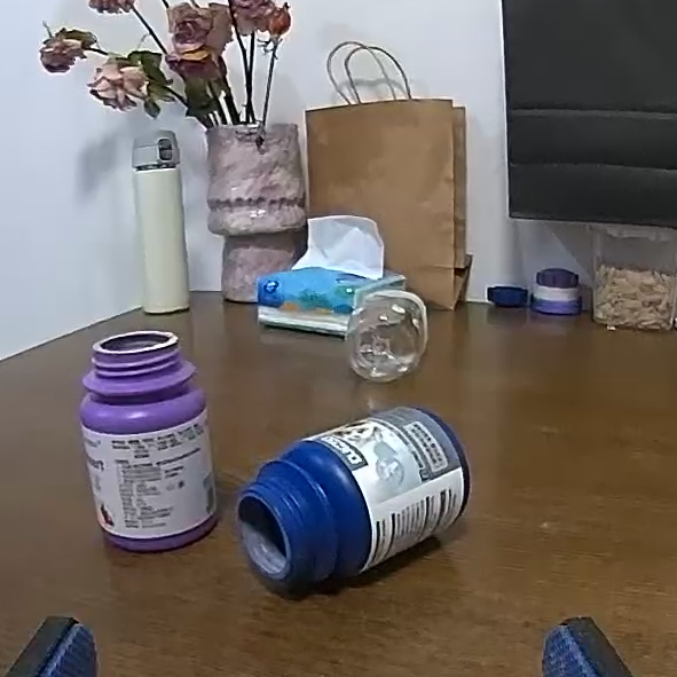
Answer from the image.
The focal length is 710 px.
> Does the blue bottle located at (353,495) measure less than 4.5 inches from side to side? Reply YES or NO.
YES
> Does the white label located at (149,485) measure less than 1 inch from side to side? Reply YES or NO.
NO
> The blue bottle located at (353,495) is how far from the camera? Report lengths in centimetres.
I'd say 28.5 centimetres.
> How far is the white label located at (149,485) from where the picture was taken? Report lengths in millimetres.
Approximately 326 millimetres.
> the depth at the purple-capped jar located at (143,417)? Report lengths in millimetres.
316 millimetres from the camera.
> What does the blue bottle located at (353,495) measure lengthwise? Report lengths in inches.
Approximately 4.3 inches.
